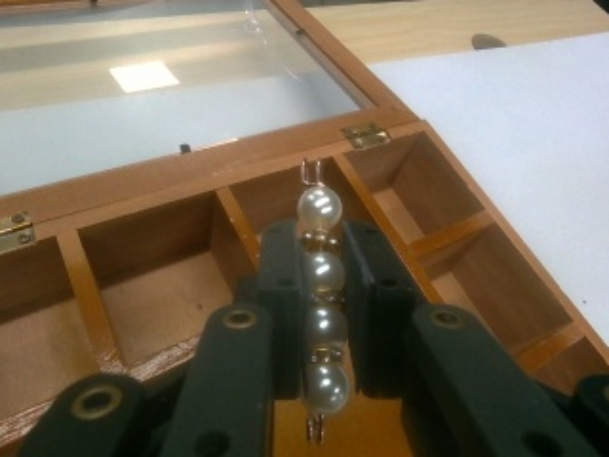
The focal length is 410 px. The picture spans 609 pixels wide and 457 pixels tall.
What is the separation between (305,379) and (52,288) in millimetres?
144

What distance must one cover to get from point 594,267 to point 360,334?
28.2 cm

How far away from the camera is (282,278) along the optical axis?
0.082 m

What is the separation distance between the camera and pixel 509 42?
45.9 cm

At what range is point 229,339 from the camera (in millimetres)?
66

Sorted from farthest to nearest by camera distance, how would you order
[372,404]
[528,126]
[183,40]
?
[528,126], [183,40], [372,404]

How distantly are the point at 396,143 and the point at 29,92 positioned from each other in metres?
0.215

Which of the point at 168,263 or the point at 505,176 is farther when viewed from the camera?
the point at 505,176

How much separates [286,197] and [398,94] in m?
0.162

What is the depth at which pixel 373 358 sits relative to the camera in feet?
0.262

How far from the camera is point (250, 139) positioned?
203mm

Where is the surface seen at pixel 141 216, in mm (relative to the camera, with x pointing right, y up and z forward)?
(-67, 5, 166)

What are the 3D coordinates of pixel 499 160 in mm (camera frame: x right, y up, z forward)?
(147, 51, 321)

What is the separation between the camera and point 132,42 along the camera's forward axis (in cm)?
27.4

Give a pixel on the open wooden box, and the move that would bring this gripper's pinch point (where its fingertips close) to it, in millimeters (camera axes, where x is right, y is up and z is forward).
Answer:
[162, 181], offset (-64, 28, 61)

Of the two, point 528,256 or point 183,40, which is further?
point 183,40

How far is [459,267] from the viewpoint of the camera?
24.5 cm

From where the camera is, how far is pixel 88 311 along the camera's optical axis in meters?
0.139
